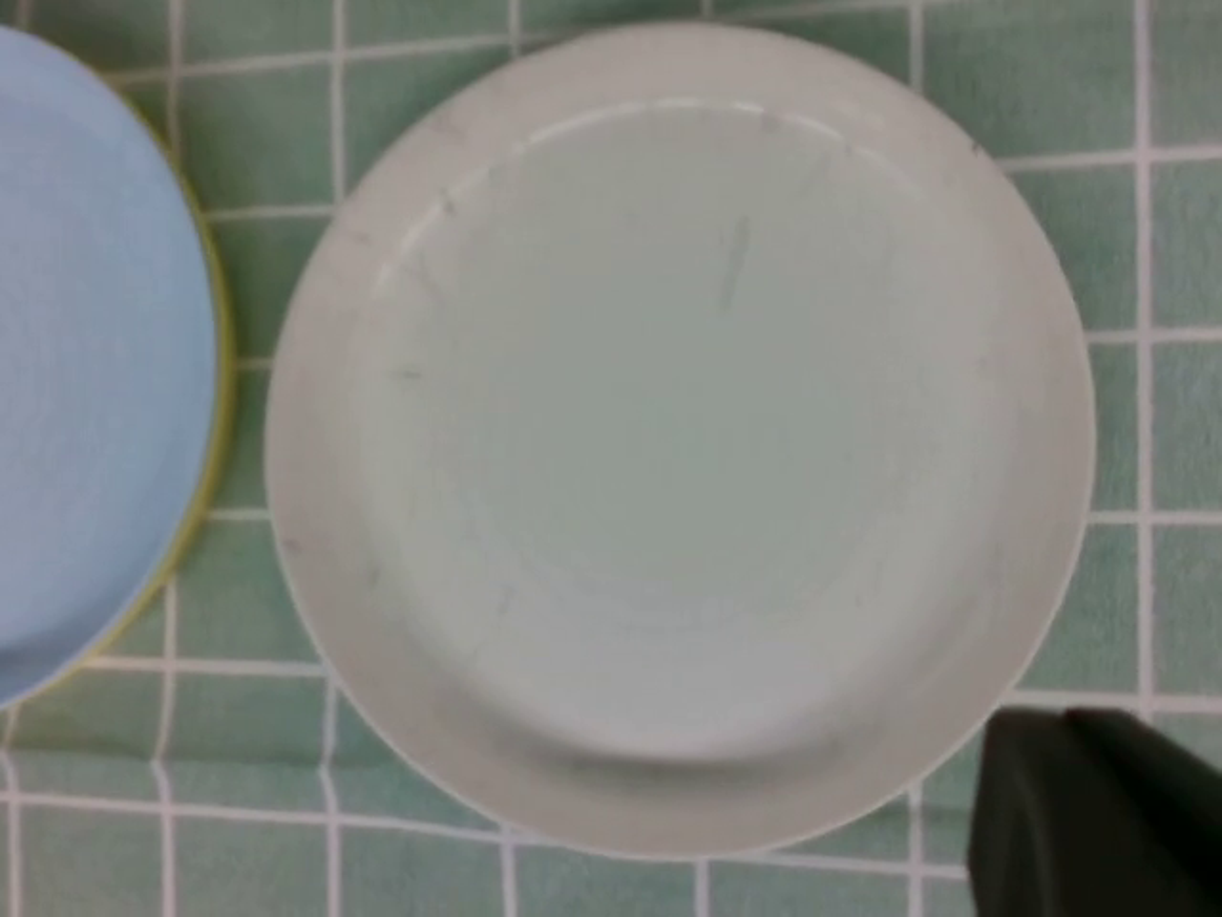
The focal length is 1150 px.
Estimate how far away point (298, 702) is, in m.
0.316
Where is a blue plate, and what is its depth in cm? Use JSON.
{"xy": [86, 365], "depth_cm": 32.6}
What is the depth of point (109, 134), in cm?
31.9
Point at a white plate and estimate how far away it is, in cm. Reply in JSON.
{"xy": [678, 430], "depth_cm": 28.9}
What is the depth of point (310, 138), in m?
0.311
